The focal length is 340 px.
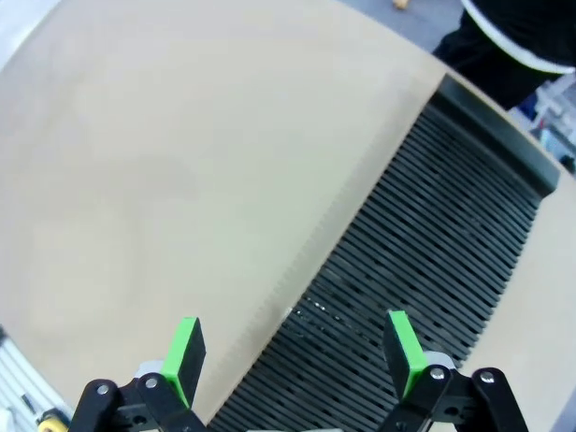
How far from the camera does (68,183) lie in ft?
1.060

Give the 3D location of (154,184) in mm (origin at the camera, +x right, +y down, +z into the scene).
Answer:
(-134, -32, 322)

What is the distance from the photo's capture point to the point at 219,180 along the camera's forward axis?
1.057ft

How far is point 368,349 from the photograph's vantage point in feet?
0.929

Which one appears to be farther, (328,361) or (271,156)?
(271,156)

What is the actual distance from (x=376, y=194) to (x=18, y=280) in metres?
0.414

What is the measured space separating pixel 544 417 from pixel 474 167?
30.6 cm

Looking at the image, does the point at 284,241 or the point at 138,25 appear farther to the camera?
the point at 138,25

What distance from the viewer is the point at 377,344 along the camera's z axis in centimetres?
28.6

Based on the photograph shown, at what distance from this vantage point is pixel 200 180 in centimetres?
32.2

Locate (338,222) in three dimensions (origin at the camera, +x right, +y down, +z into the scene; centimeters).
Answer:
(4.7, 0.6, 31.4)

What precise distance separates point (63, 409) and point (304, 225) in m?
0.501

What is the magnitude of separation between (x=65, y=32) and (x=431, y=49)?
1443 mm

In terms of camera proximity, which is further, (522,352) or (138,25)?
(138,25)

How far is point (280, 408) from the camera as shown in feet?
0.888

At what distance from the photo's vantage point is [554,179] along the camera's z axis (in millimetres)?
289

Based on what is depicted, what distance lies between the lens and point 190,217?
1.035 feet

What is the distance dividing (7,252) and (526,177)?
0.611 meters

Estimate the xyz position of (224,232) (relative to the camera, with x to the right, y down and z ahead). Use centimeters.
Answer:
(-5.9, 1.5, 31.3)

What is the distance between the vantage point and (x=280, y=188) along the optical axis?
1.051 feet

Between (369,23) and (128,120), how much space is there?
0.307 meters
